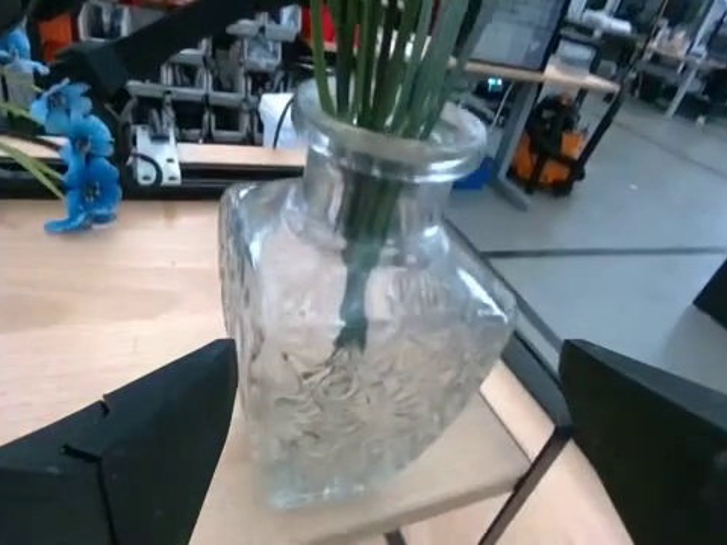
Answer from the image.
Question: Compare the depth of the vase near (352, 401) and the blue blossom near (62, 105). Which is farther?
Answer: the blue blossom

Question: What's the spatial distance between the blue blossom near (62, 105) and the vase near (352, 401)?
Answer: approx. 232 millimetres

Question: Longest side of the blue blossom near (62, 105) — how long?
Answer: approx. 30 millimetres

